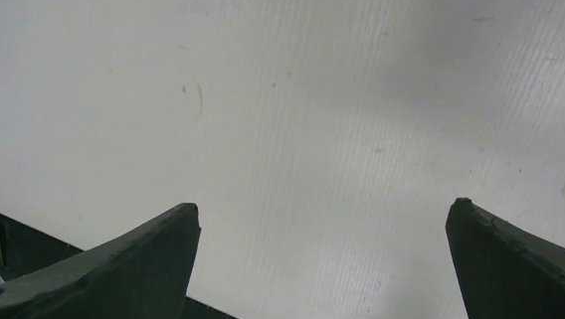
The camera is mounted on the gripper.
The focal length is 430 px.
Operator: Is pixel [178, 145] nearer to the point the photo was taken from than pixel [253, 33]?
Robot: No
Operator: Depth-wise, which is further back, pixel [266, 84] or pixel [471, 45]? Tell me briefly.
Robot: Farther: pixel [266, 84]
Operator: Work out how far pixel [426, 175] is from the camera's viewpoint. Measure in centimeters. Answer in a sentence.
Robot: I'd estimate 31.9 centimetres.
